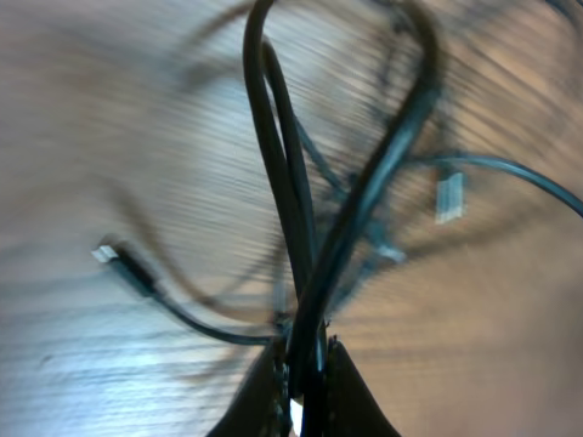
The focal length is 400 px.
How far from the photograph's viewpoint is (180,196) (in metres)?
0.18

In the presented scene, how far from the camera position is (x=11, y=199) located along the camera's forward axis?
16.3 centimetres

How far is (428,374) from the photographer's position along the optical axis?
0.873 ft

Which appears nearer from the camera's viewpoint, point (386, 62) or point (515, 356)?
point (386, 62)

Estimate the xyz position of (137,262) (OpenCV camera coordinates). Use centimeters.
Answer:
(-7.0, 2.0, 18.5)

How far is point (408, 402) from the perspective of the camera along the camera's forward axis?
10.48 inches

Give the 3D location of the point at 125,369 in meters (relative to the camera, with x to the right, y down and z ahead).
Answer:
(-0.080, 0.073, 0.194)

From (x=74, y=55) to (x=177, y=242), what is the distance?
8.7 centimetres

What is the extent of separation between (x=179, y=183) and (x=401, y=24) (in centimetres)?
13.9

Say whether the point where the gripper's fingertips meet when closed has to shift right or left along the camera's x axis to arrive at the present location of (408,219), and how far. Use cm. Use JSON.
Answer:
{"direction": "right", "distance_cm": 6.5}

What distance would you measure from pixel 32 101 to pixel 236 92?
80 millimetres

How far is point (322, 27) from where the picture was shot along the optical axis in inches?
7.41

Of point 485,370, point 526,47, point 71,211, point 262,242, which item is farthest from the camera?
point 485,370

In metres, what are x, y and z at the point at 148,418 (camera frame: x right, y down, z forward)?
(-0.073, 0.102, 0.204)

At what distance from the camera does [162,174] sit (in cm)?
17.9

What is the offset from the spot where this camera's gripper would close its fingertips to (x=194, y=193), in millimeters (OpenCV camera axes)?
(-49, -45, 91)

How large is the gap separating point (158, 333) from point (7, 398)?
67 millimetres

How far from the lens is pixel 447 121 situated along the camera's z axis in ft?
0.74

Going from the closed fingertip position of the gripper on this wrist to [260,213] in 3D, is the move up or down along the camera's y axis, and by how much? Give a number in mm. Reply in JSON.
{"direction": "up", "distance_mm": 37}

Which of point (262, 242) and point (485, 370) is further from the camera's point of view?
point (485, 370)

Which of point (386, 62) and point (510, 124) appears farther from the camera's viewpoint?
point (510, 124)

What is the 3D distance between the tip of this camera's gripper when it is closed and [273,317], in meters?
0.12

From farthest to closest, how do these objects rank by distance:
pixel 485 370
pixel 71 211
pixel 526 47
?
1. pixel 485 370
2. pixel 526 47
3. pixel 71 211

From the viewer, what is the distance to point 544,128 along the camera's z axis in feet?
0.83

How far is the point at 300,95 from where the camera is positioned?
19.2 cm

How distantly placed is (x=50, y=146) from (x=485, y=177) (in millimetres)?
234

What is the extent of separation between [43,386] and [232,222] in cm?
11.3
